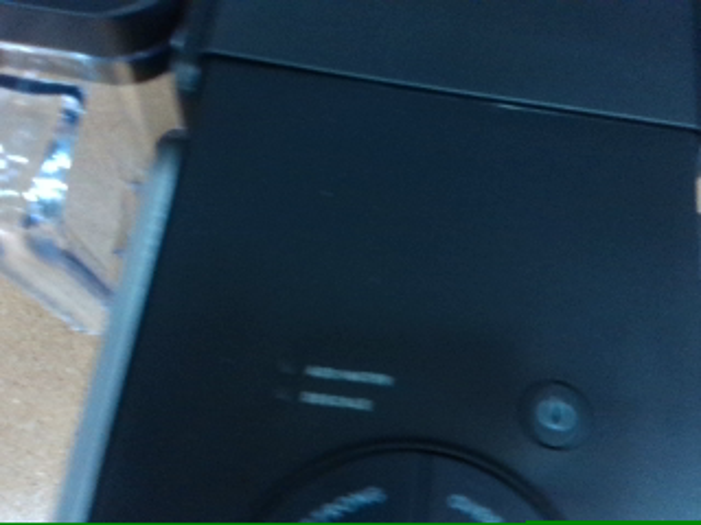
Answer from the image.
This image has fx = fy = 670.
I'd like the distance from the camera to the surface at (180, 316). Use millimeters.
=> about 122 millimeters
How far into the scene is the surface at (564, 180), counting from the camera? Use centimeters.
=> about 14.0 centimeters
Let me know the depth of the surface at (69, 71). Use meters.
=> about 0.160 meters
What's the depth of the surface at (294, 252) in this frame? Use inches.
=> about 5.0 inches
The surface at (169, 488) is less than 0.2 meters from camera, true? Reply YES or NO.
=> YES
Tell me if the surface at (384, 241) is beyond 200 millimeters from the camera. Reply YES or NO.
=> NO
